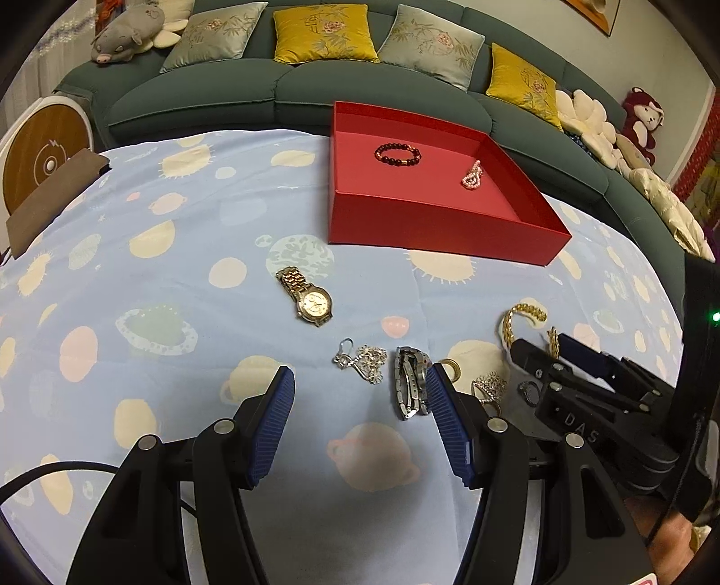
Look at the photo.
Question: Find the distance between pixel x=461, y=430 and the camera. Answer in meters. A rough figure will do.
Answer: 0.08 meters

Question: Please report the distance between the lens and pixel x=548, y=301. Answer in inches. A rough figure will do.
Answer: 9 inches

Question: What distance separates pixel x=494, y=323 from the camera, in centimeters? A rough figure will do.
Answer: 20 centimeters

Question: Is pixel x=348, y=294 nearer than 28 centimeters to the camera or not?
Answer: Yep

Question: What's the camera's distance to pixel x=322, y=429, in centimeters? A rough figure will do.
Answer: 14 centimeters

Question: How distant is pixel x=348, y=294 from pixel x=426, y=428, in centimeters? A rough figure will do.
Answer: 10 centimeters

